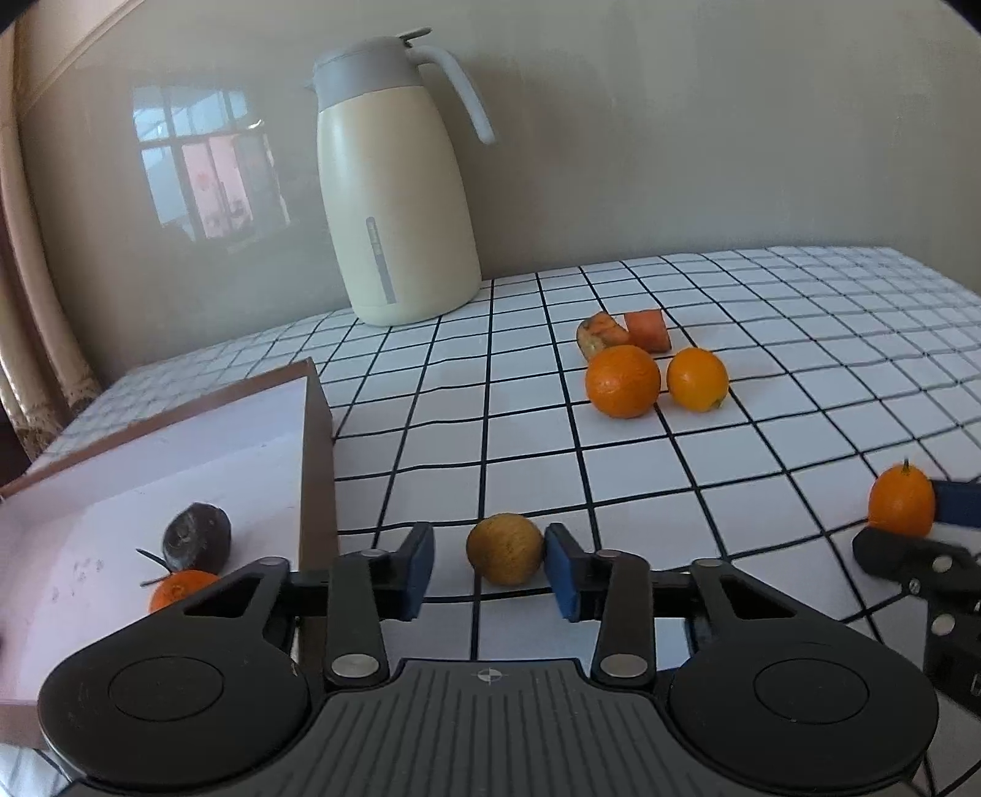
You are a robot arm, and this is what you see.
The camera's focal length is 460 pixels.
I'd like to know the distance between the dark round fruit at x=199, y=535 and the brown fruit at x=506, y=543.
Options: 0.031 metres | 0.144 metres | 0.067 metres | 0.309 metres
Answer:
0.144 metres
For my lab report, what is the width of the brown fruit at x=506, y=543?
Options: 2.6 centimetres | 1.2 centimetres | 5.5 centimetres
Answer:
2.6 centimetres
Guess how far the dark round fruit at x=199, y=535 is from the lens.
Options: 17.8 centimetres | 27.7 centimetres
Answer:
17.8 centimetres
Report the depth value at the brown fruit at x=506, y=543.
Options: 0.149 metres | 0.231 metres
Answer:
0.149 metres
